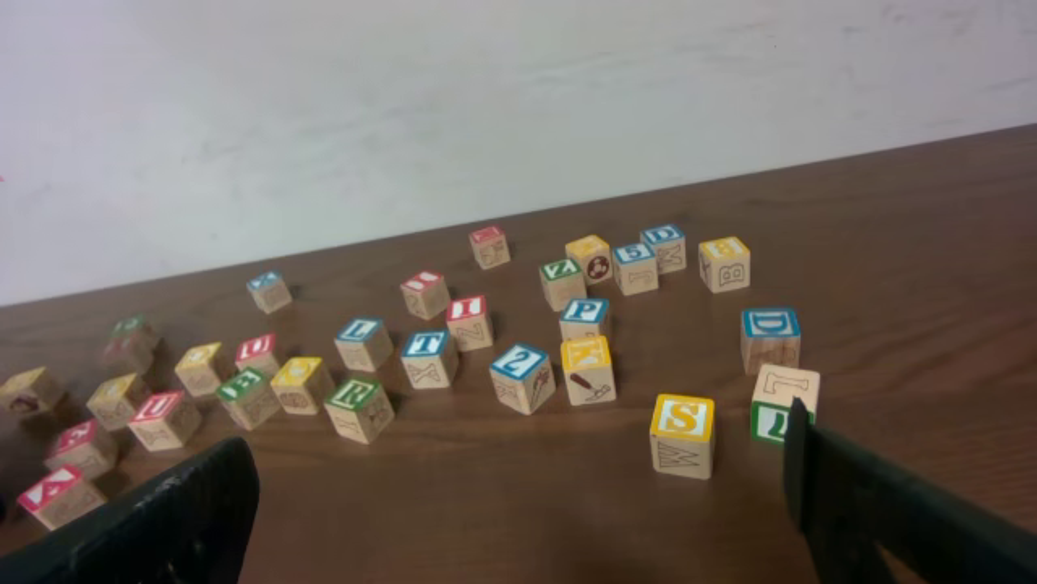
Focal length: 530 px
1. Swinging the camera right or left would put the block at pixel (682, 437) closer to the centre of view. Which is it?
right
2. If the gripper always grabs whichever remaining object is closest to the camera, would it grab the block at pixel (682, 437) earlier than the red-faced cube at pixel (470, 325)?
yes
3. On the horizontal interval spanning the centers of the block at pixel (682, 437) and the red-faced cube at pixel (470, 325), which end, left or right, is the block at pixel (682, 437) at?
right
